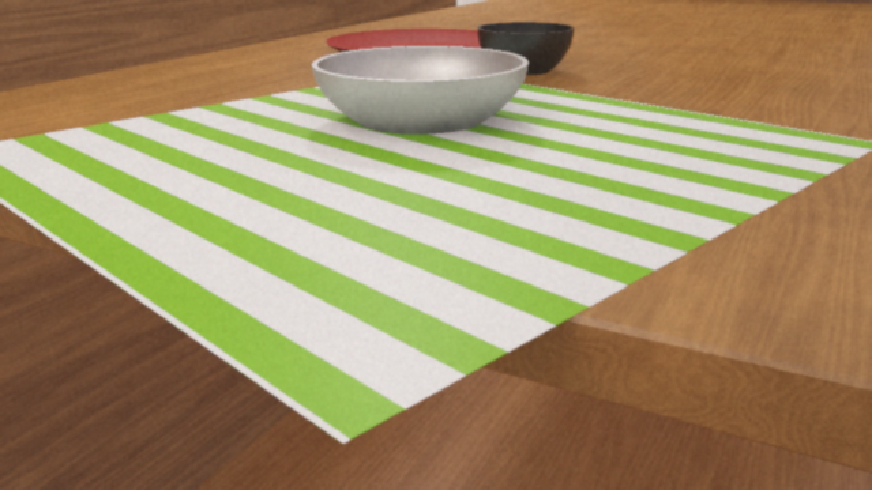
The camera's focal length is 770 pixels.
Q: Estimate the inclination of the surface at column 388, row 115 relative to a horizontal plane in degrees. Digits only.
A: 49
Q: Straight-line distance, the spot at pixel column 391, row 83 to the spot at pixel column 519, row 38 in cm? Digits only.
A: 23.0
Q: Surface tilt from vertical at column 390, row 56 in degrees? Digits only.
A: 12
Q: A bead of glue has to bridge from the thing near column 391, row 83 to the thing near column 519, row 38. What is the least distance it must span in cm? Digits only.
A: 9.3
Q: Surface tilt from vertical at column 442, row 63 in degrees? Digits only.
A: 23
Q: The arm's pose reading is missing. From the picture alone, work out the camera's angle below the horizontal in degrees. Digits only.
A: 22
